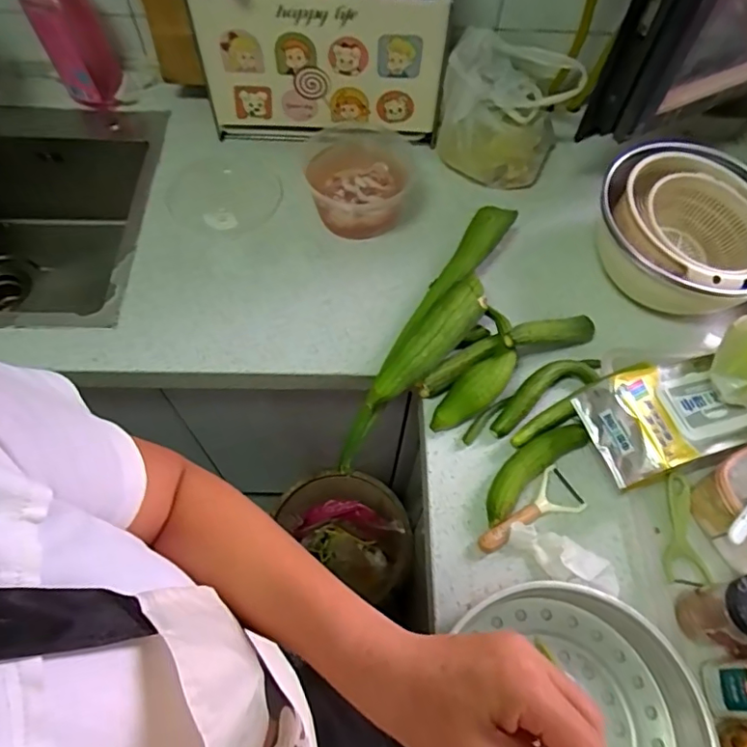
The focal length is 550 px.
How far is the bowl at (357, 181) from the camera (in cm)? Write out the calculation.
Endpoints: (304, 175), (411, 175)
Actual size ≈ 16.1 cm
Apparent size = 411 - 304 = 107 px
Depth = focal length × actual size / apparent size = 550 × 16.1 / 107 = 82.8 cm
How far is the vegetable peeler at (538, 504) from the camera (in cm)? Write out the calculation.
Endpoints: (486, 553), (564, 476)
Actual size ≈ 12.6 cm
Apparent size = √((564 - 486)² + (553 - 476)²) = 110 px
Depth = focal length × actual size / apparent size = 550 × 12.6 / 110 = 63.0 cm
